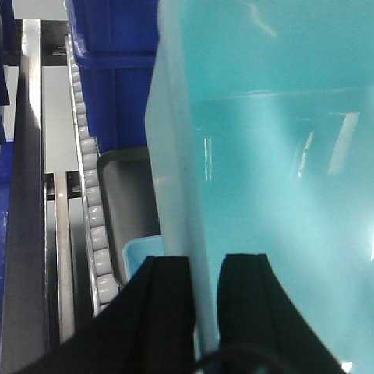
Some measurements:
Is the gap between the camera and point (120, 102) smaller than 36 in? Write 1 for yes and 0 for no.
1

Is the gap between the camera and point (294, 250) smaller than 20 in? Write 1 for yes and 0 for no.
1

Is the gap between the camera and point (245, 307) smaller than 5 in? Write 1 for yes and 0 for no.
1

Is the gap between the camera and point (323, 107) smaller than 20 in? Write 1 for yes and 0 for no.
1

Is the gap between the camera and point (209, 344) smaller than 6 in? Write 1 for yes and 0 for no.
1

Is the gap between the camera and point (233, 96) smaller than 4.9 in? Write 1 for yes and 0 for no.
0

